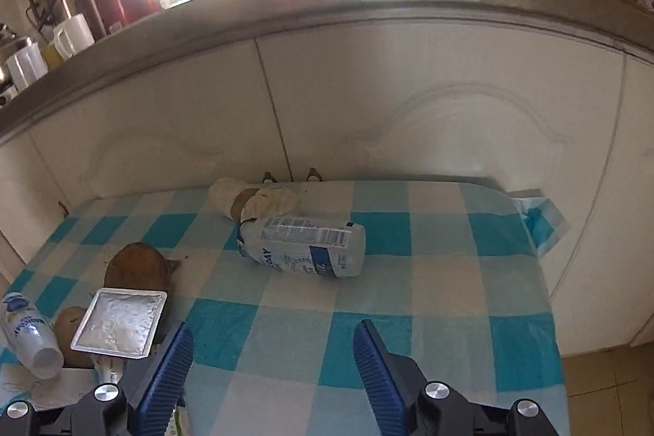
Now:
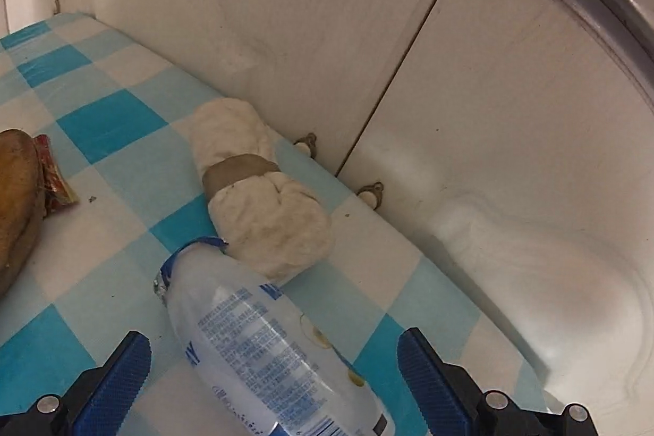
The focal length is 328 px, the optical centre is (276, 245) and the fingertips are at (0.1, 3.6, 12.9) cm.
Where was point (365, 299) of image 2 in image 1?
[336, 212]
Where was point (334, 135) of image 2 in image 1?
[276, 163]
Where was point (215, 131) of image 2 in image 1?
[223, 193]
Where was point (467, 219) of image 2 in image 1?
[362, 148]
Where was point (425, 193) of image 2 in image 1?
[330, 153]
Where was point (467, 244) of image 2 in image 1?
[372, 158]
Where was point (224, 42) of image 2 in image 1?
[196, 160]
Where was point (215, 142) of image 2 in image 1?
[226, 196]
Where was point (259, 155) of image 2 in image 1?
[248, 188]
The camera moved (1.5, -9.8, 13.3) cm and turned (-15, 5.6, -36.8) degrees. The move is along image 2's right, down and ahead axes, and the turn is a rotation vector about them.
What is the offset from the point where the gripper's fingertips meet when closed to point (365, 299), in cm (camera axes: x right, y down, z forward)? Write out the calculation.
Same point in image 1: (336, 212)
Lens distortion: small
Without the rotation = (336, 212) rotated by (15, -5.6, 36.8) degrees = (343, 163)
Shift in y = 163 - 299 = -136 px
Pixels from centre = 163 - 245 = -82 px
Depth = (focal length * move down - pixels from centre * move ahead) / shift = (328 * (-9.8) - (-82) * 13.3) / (-136) = (-3214.4 - (-1090.6)) / (-136) = -2123.8 / (-136) = 15.6 cm
Right of the camera ~ 4.4 cm
Down from the camera ~ 2.7 cm
Offset = (right, down, depth) - fingertips = (4.4, 2.7, 15.6) - (0.1, 3.6, 12.9) = (4.3, -0.9, 2.7) cm
Would the fingertips close on that exact spot? no
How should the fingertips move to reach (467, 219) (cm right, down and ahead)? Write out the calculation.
Same point in image 1: (362, 148)
Lens distortion: significant, but it mostly cancels in the depth
Without the rotation = (362, 148) rotated by (15, -5.6, 36.8) degrees = (407, 125)
Shift in y = 125 - 219 = -94 px
Pixels from centre = 125 - 245 = -120 px
Depth = (focal length * move down - pixels from centre * move ahead) / shift = (328 * (-9.8) - (-120) * 13.3) / (-94) = (-3214.4 - (-1596)) / (-94) = -1618.4 / (-94) = 17.2 cm
Right of the camera ~ 11.5 cm
Down from the camera ~ -1.5 cm
Offset = (right, down, depth) - fingertips = (11.5, -1.5, 17.2) - (0.1, 3.6, 12.9) = (11.4, -5.1, 4.3) cm
Would the fingertips close on that exact spot? no
